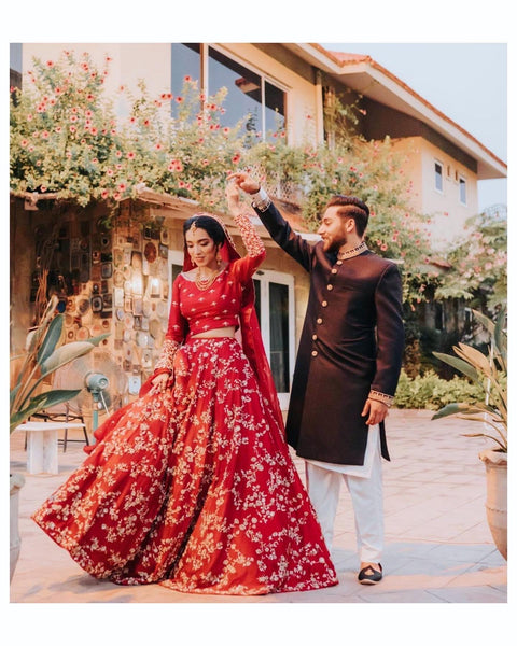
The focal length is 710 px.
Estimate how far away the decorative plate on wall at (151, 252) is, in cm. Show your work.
Opposite edges: (150, 241), (150, 263)
Actual span ≈ 26.3 cm
Span in the image = 263 − 241 = 22 px
Depth = focal length × actual span ÷ span in the image = 710 × 26.3 ÷ 22 = 848.8 cm
